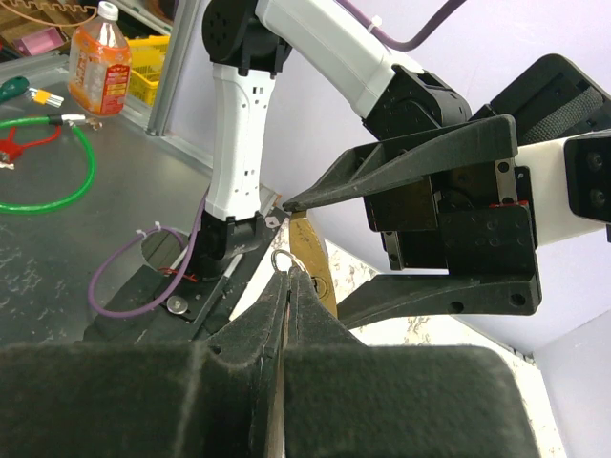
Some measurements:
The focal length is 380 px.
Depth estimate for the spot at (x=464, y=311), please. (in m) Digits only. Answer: 0.212
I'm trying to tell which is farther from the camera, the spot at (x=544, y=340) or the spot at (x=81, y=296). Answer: spot at (x=544, y=340)
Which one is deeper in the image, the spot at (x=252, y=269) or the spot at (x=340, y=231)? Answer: spot at (x=340, y=231)
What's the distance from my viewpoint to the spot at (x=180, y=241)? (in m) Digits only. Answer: 0.633
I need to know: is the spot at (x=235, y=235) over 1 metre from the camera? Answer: no
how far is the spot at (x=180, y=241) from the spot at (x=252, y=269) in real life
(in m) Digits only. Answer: 0.133
